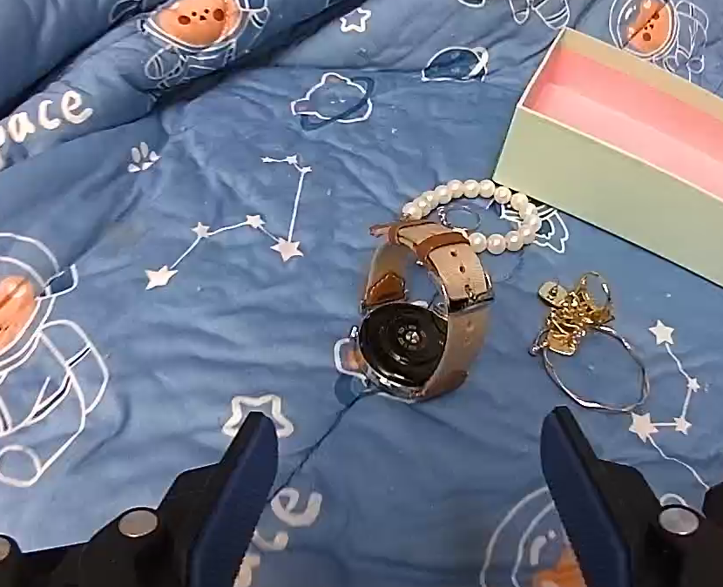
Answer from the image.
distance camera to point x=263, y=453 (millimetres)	107
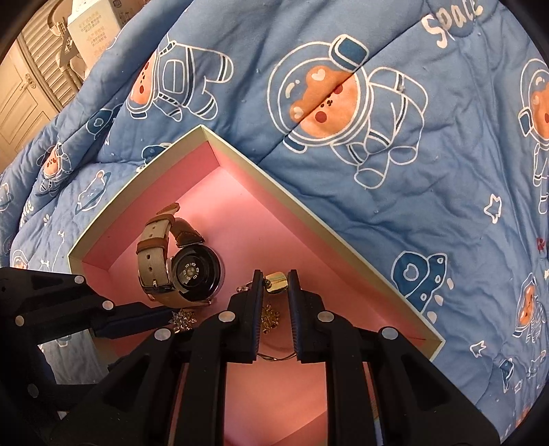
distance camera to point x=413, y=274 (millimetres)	124
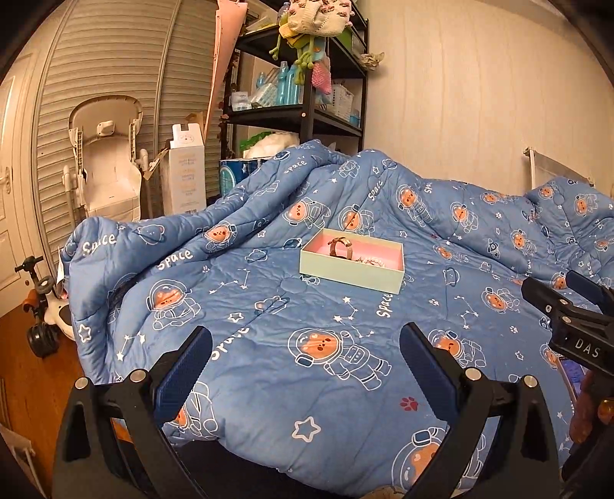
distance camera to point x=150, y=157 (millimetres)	1203
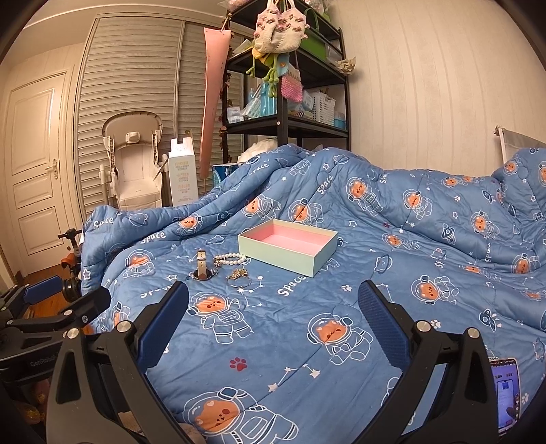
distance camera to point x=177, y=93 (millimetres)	1431
